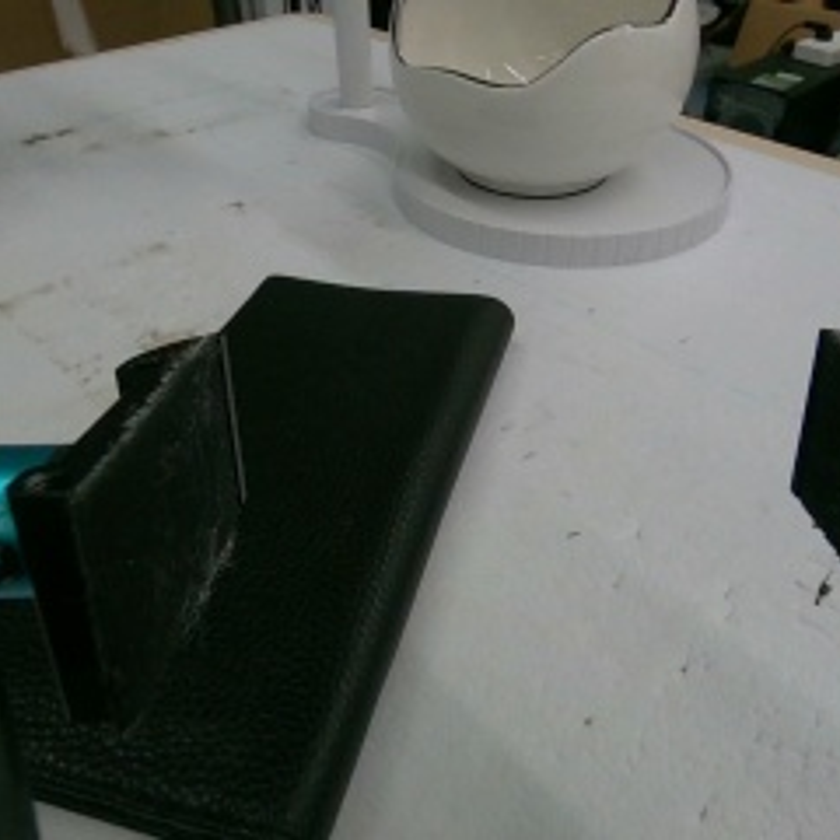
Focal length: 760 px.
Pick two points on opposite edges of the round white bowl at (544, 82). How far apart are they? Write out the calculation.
True size ~ 12.0 cm
Edge pixels: (400, 98), (684, 98)
Apparent size = 684 - 400 = 284 px
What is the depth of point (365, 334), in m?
0.254
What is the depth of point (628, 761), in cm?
16.3
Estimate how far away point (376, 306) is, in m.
0.268
